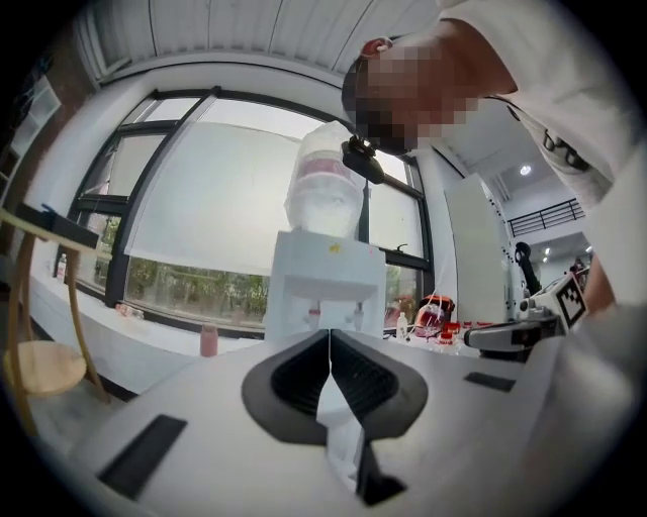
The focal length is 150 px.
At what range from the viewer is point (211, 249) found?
0.811m

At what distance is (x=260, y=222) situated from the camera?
947mm

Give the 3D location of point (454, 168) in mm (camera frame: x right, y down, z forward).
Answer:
(2013, -1407, 1758)

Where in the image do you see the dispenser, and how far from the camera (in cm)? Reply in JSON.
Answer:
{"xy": [329, 279], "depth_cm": 32.9}

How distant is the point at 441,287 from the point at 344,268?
1.410 m

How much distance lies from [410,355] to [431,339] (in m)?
1.266

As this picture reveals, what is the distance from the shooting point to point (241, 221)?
2.960 feet

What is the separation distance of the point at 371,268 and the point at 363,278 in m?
0.037

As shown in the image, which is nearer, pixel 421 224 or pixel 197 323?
pixel 197 323

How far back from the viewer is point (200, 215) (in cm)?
80.6

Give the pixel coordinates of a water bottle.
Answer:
(327,192)

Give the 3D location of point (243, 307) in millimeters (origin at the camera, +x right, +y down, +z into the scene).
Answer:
(-499, 303, 835)

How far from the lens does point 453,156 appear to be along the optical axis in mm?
1609

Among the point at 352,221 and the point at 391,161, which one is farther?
the point at 391,161

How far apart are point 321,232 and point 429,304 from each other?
123.4cm

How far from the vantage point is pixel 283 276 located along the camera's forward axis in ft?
0.973

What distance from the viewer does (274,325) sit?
27.4 cm

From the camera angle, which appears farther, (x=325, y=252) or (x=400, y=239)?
(x=400, y=239)

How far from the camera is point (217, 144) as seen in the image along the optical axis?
35.24 inches
